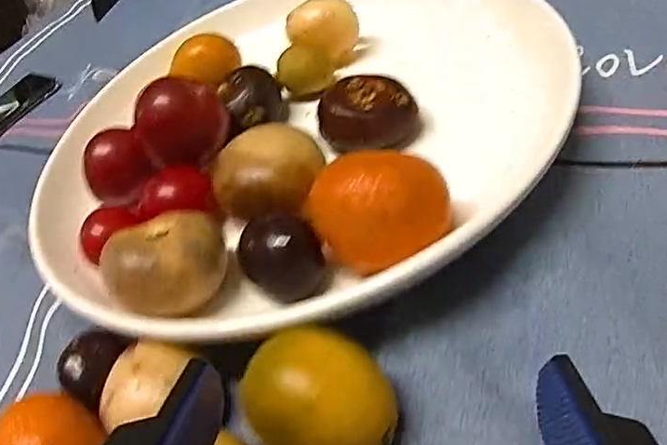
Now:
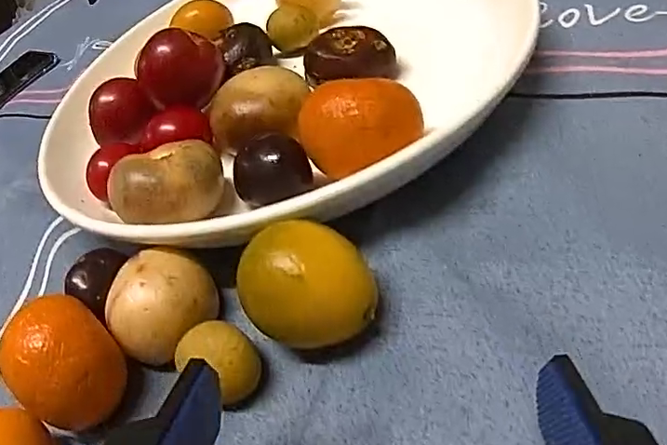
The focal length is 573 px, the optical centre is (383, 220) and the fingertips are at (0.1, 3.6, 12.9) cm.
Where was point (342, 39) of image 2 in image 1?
[360, 91]
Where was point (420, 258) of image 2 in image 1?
[446, 364]
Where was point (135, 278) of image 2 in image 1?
[130, 378]
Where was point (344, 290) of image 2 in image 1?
[361, 413]
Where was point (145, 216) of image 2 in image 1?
[140, 304]
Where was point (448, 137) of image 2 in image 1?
[480, 224]
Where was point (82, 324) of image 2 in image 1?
[75, 431]
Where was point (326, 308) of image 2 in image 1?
[341, 434]
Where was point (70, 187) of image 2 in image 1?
[62, 251]
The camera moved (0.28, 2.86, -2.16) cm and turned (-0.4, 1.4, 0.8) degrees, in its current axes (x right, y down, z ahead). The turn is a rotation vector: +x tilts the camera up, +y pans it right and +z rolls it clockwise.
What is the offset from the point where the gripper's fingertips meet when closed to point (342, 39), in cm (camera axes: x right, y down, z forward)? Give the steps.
In image 1: (360, 91)
Lens distortion: too large to triangulate
Depth: about 25.8 cm
Right of the camera: about -1.9 cm
Down from the camera: about -8.5 cm
From the fingertips = (right, down, depth) - fingertips = (-1.9, -8.5, 25.8) - (0.1, 3.6, 12.9) = (-2.0, -12.1, 12.9) cm
If I closed now, would that point be between the fingertips? no
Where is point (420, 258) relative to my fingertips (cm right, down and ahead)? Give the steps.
In image 1: (446, 364)
Lens distortion: small
Without the rotation = (446, 364) rotated by (0.4, -1.4, -0.8) degrees = (434, 359)
Parallax in y = 359 - 258 = 101 px
Pixels from centre = 359 - 220 = 139 px
Depth = (focal length * move down - pixels from centre * move ahead) / parallax = (573 * 2.86 - 139 * (-2.16)) / 101 = (1638.78 - (-300.24)) / 101 = 1939.02 / 101 = 19.2 cm
Right of the camera = (x - centre x) * depth / focal length = (420 - 383) * 19.2 / 573 = 1.2 cm
Down from the camera = (y - centre y) * depth / focal length = (258 - 220) * 19.2 / 573 = 1.3 cm
From the fingertips = (right, down, depth) - fingertips = (1.2, 1.3, 19.2) - (0.1, 3.6, 12.9) = (1.1, -2.3, 6.3) cm
If I closed now, would that point be between the fingertips? no
